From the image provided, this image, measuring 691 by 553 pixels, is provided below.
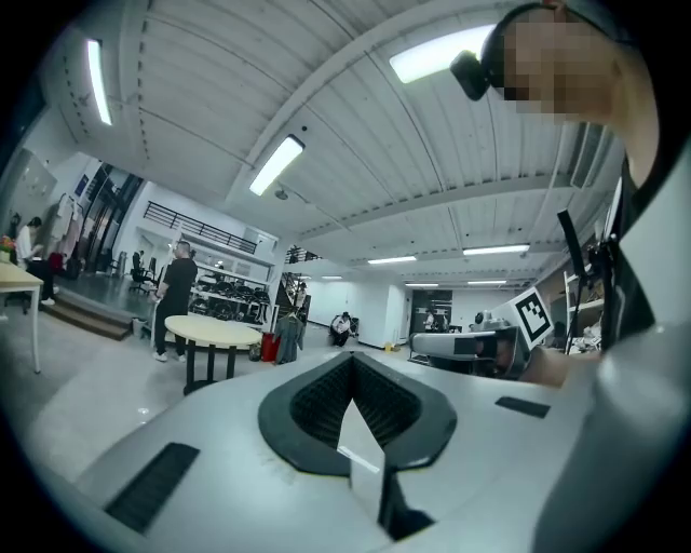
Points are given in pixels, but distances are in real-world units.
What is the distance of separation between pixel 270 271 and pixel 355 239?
2.102m

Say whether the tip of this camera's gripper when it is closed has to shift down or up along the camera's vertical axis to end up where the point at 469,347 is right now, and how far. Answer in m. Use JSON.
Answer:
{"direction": "down", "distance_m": 0.030}

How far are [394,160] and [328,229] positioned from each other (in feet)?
6.501

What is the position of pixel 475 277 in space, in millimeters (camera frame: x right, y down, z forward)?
(4069, 64, 4425)

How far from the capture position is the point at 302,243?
412.8 centimetres

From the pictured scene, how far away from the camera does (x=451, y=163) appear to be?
1.428 metres

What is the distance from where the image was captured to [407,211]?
218.7 cm

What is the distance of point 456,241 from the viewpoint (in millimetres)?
2978

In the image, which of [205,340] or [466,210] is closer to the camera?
[205,340]

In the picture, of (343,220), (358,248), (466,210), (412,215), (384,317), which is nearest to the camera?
(466,210)

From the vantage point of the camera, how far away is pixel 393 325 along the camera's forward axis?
5.582 m

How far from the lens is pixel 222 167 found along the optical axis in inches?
73.10

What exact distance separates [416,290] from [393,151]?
570.3 cm

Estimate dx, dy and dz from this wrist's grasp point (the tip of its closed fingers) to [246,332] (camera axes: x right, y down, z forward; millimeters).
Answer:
(-1118, 572, 1445)

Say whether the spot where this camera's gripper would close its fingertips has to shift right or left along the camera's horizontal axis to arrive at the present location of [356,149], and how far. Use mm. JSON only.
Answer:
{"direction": "right", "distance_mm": 87}

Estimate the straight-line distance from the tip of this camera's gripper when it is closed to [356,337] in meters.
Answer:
6.173

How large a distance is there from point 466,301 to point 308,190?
6326 mm

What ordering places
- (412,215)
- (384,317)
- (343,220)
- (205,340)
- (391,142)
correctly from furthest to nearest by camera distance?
(384,317), (343,220), (412,215), (391,142), (205,340)

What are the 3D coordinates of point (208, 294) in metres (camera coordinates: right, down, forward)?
(-2.249, 0.312, 2.144)

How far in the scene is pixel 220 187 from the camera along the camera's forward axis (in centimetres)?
231.7

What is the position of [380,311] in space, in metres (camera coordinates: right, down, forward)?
(1.114, 1.264, 5.469)

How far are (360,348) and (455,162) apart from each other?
520.0 centimetres

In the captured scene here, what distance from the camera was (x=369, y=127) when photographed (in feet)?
4.159

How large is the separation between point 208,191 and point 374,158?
3118mm

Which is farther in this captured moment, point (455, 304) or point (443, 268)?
point (455, 304)

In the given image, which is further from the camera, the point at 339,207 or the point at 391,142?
the point at 339,207

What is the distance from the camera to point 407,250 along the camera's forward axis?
12.712ft
